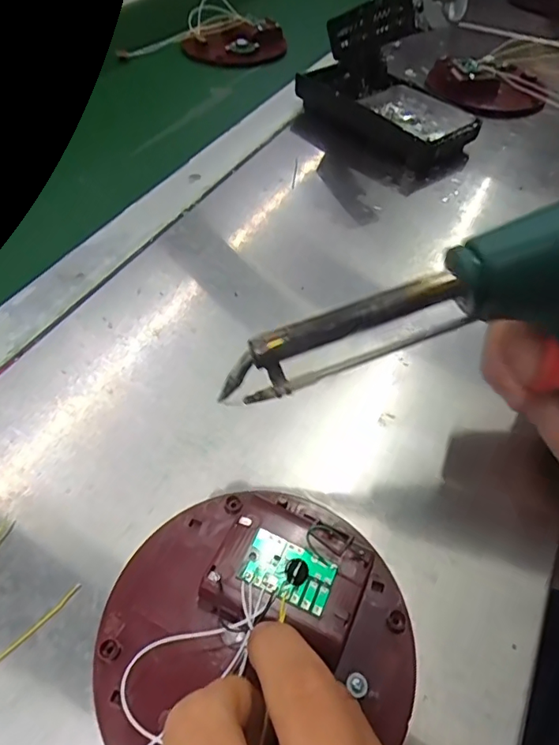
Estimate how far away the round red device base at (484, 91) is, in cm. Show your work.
Edges: (424, 83), (545, 102)
Real size ≈ 12.4 cm
Apparent size = sqrt((545 - 424)^2 + (102 - 83)^2) = 122 px
Focal length ≈ 510 px
Distance = focal length * real size / apparent size = 510 * 12.4 / 122 = 51.8 cm
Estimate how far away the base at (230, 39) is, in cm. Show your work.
Edges: (186, 56), (282, 31)
Real size ≈ 11.3 cm
Apparent size = sqrt((282 - 186)^2 + (56 - 31)^2) = 99 px
Distance = focal length * real size / apparent size = 510 * 11.3 / 99 = 58.2 cm
